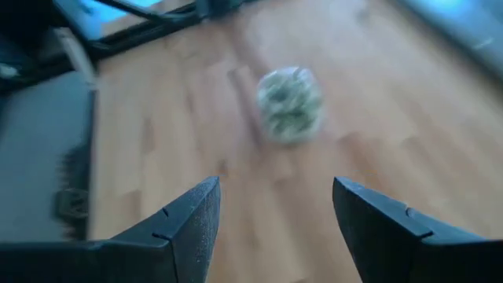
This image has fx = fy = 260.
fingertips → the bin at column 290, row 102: 0.332 m
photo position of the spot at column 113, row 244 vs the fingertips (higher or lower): lower
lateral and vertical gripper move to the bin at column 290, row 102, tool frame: 0.048 m right and 0.032 m down
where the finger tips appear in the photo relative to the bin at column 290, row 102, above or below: below
